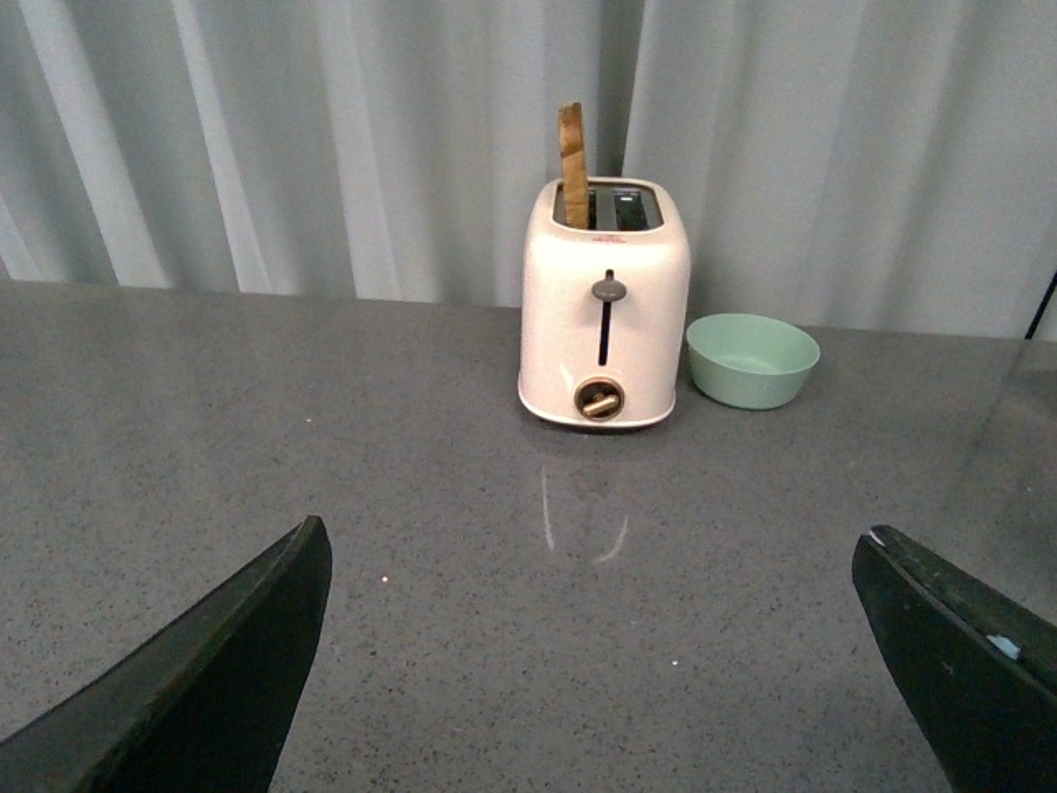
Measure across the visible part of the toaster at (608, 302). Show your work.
Actual size ≈ 12.5 cm
Opposite edges: (522, 298), (685, 307)
Size in the image = √((685 - 522)² + (307 - 298)²) = 163 px
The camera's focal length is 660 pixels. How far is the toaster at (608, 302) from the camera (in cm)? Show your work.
Distance = focal length × actual size / size in the image = 660 × 12.5 / 163 = 50.6 cm
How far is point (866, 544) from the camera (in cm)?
9.9
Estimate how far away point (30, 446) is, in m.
0.536
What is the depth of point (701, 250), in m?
0.739
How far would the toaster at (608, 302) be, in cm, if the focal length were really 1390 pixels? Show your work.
Distance = focal length × actual size / size in the image = 1390 × 12.5 / 163 = 106.6 cm
